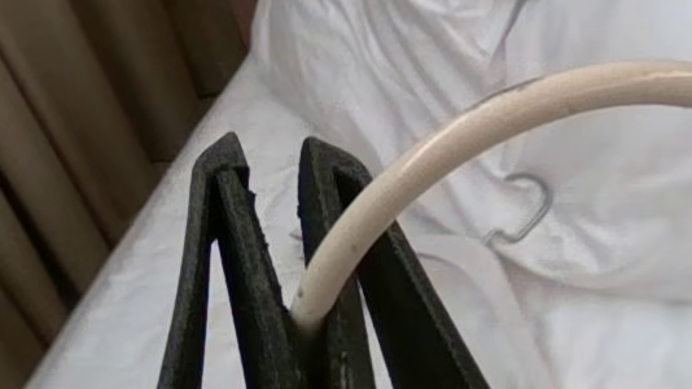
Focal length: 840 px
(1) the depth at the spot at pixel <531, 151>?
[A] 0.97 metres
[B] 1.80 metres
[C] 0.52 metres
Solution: [A] 0.97 metres
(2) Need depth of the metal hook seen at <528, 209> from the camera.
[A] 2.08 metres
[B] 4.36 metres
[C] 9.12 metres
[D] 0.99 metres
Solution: [D] 0.99 metres
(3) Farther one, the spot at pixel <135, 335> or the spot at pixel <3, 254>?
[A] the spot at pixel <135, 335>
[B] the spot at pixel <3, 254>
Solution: [B] the spot at pixel <3, 254>
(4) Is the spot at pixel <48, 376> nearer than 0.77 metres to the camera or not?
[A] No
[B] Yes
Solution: [A] No
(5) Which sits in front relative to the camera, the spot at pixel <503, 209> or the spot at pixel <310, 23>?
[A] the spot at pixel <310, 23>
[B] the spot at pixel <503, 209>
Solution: [B] the spot at pixel <503, 209>
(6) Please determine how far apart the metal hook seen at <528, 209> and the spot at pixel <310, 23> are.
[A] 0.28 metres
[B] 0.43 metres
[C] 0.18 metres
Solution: [B] 0.43 metres
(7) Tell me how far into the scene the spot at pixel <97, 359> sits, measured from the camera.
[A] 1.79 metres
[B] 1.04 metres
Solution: [B] 1.04 metres
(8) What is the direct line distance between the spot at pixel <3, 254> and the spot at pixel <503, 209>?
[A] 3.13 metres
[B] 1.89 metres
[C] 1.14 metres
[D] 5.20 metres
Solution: [C] 1.14 metres
